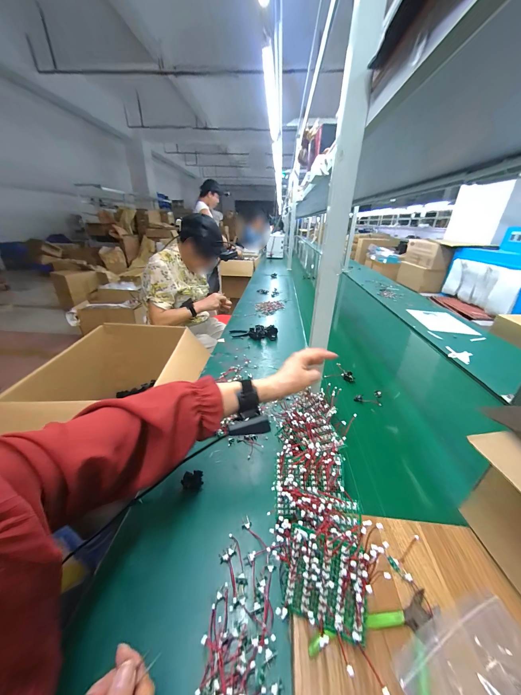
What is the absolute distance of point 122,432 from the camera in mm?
296

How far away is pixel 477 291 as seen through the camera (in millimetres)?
1706

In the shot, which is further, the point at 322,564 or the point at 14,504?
the point at 322,564

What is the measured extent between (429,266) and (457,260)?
0.755 feet

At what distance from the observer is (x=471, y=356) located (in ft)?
2.861

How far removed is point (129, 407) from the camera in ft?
1.042

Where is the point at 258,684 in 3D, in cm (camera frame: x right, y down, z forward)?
(-0.2, 34.0, 24.6)

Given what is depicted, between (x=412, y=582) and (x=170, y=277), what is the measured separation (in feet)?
3.878

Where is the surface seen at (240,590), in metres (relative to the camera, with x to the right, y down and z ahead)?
(-0.025, 0.308, 0.308)

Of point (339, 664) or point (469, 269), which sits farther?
point (469, 269)

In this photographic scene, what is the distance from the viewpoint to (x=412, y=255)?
2.359 meters

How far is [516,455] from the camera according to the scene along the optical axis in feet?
0.889

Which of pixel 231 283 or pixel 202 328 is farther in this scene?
pixel 231 283

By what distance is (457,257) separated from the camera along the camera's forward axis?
1901mm

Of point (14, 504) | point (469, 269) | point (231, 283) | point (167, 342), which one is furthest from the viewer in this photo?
point (231, 283)

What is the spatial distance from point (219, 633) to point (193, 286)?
1.217 metres

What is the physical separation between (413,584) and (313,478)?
0.515 feet

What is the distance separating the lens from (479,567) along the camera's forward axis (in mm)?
313

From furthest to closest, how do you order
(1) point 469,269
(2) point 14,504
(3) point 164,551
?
(1) point 469,269, (3) point 164,551, (2) point 14,504

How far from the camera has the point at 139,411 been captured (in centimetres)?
31.8

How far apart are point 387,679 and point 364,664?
21 mm

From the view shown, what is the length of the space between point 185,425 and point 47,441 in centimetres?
14.4

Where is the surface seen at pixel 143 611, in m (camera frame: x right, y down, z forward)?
(-0.141, 0.316, 0.293)
